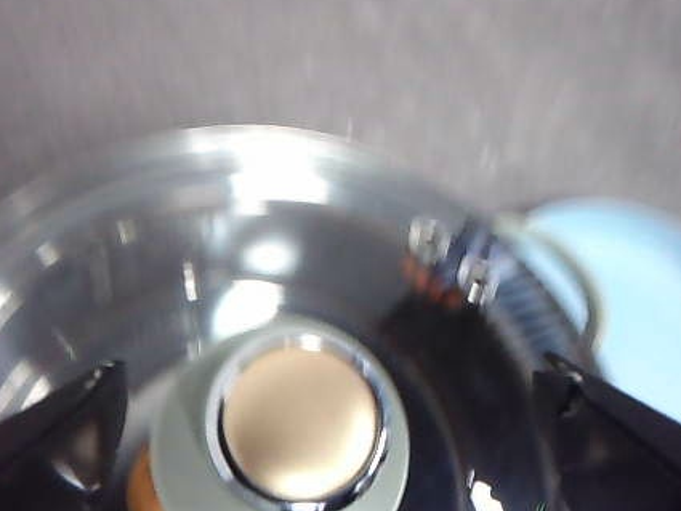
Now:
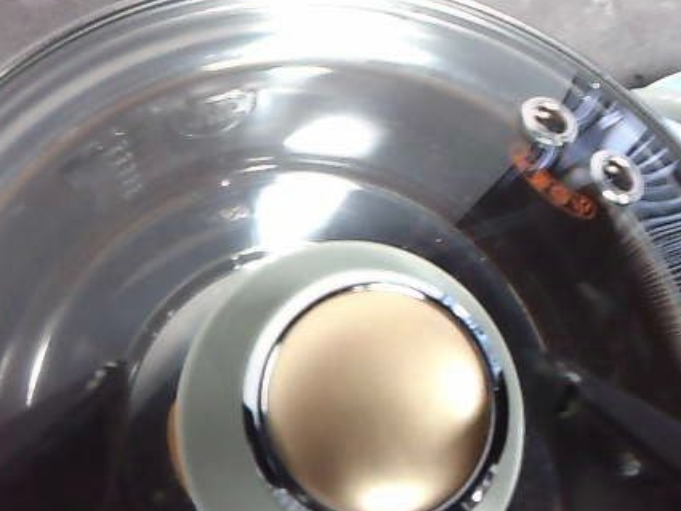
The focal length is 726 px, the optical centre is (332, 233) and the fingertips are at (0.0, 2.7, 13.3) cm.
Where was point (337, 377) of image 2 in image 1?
[272, 406]
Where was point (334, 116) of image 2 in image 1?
[273, 241]
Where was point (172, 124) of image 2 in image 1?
[148, 247]
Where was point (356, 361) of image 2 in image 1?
[283, 394]
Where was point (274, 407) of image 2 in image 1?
[230, 429]
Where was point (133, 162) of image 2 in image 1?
[116, 273]
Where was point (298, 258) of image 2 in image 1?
[244, 333]
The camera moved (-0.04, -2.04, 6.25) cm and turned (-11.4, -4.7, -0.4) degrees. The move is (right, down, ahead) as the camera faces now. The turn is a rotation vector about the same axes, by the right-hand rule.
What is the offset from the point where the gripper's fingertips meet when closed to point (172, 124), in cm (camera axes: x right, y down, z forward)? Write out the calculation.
Match in image 1: (148, 247)
Lens distortion: small
With the camera's turn undone = (148, 247) rotated by (11.4, 4.7, 0.4) degrees = (208, 101)
Shift in x = 208 − 172 = 36 px
Pixels from centre = 208 − 332 = -124 px
Depth = (focal length × move right − pixels from centre × move ahead) / shift = (726 × (-0.04) − (-124) × 6.25) / 36 = (-29.04 − (-775)) / 36 = 745.96 / 36 = 20.7 cm
Right of the camera = (x − centre x) × depth / focal length = (172 − 332) × 20.7 / 726 = -4.6 cm
Down from the camera = (y − centre y) × depth / focal length = (124 − 233) × 20.7 / 726 = -3.1 cm
Offset = (right, down, depth) − fingertips = (-4.6, -3.1, 20.7) − (0.0, 2.7, 13.3) = (-4.6, -5.8, 7.4) cm
If I closed now, would that point be between the fingertips? no
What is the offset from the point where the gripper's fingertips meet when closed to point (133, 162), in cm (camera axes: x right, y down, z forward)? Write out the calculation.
Match in image 1: (116, 273)
Lens distortion: small
With the camera's turn undone = (116, 273) rotated by (11.4, 4.7, 0.4) degrees = (178, 127)
Shift in x = 178 − 133 = 45 px
Pixels from centre = 178 − 332 = -154 px
Depth = (focal length × move right − pixels from centre × move ahead) / shift = (726 × (-0.04) − (-154) × 6.25) / 45 = (-29.04 − (-962.5)) / 45 = 933.46 / 45 = 20.7 cm
Right of the camera = (x − centre x) × depth / focal length = (133 − 332) × 20.7 / 726 = -5.7 cm
Down from the camera = (y − centre y) × depth / focal length = (162 − 233) × 20.7 / 726 = -2.0 cm
Offset = (right, down, depth) − fingertips = (-5.7, -2.0, 20.7) − (0.0, 2.7, 13.3) = (-5.7, -4.7, 7.4) cm
If I closed now, would that point be between the fingertips? no
